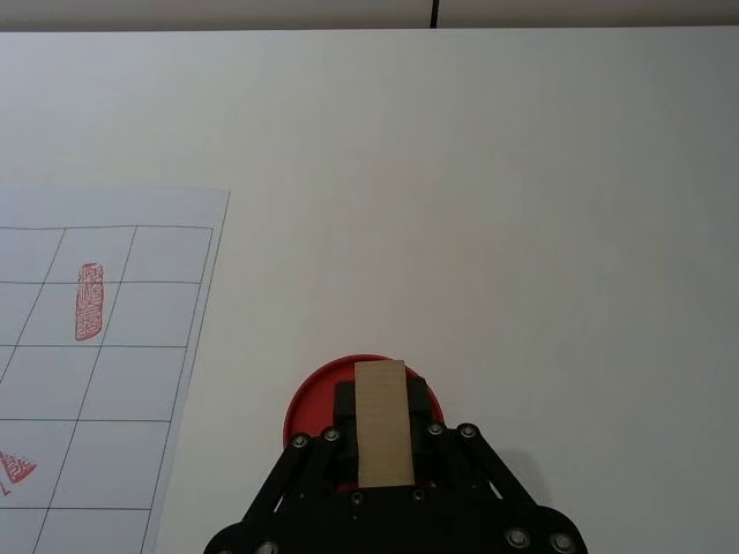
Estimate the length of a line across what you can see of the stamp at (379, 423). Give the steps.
True size ~ 1.8 cm
Opposite edges: (355, 424), (409, 422)
Size in the image = sqrt((409 - 355)**2 + (424 - 422)**2) = 54 px
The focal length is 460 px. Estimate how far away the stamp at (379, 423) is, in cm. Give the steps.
Depth = focal length * true size / size in the image = 460 * 1.8 / 54 = 15.3 cm
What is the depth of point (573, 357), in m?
0.216
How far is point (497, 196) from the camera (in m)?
0.257
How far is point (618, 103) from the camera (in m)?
0.288
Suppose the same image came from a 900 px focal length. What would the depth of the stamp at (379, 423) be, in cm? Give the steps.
Depth = focal length * true size / size in the image = 900 * 1.8 / 54 = 30.0 cm
